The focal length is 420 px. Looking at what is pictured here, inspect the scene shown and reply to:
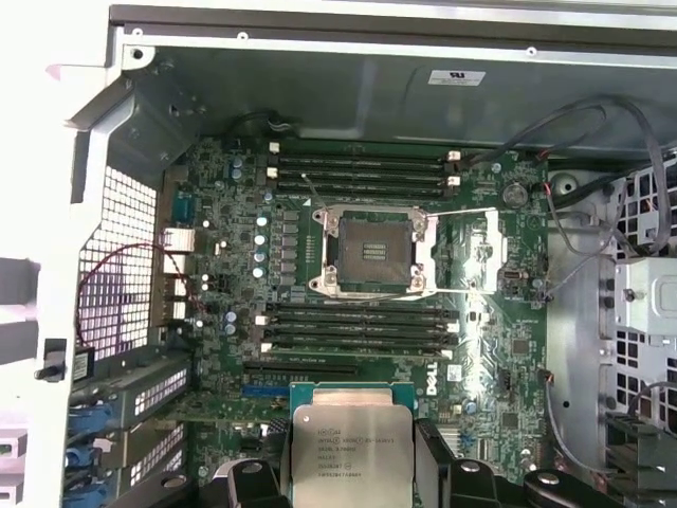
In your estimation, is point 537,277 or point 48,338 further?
point 537,277

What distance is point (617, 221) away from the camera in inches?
12.53

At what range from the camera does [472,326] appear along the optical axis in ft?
1.109

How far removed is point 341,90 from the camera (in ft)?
0.852

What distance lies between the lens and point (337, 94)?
26.7 centimetres

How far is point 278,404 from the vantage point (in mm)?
290

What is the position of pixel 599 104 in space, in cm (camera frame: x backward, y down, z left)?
(-25.0, -9.3, -15.7)

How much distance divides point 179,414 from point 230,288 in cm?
10.4

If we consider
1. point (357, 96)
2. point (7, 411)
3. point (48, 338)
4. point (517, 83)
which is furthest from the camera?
point (7, 411)

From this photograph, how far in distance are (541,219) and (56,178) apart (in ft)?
1.110

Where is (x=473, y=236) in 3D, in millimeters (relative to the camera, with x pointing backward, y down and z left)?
(-343, -19, -110)

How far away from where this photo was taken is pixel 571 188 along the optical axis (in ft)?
1.179

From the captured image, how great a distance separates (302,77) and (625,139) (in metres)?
0.252

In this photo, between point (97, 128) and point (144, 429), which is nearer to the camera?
point (97, 128)

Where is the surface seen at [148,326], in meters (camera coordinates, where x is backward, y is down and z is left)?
(-0.300, 0.048, 0.137)

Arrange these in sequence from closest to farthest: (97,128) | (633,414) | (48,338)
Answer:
(48,338)
(97,128)
(633,414)

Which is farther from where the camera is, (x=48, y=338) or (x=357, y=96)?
(x=357, y=96)

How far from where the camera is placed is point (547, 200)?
34.6 cm

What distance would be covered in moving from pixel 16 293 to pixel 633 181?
1.673 ft

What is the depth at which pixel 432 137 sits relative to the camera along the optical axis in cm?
33.2

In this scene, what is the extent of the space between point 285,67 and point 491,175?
198 millimetres

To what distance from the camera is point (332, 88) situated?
25.7 centimetres

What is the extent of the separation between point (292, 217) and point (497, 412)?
0.227 meters
